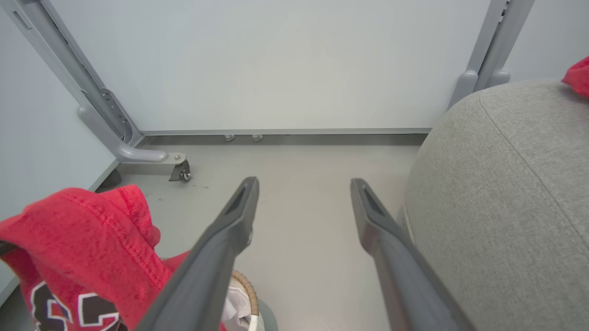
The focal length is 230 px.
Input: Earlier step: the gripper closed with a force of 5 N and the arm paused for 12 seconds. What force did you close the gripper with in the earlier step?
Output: I closed the gripper with a force of 5 N.
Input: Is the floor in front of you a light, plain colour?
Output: Yes, the floor is a plain light grey.
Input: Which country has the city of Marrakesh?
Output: Morocco
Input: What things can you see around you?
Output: Red cloth, a basket, grey upholstered furniture, white panels, gripper fingers
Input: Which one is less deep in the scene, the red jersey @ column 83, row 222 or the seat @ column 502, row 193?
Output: The red jersey
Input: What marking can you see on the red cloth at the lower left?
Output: It has bold black and white lettering or numbering on it.
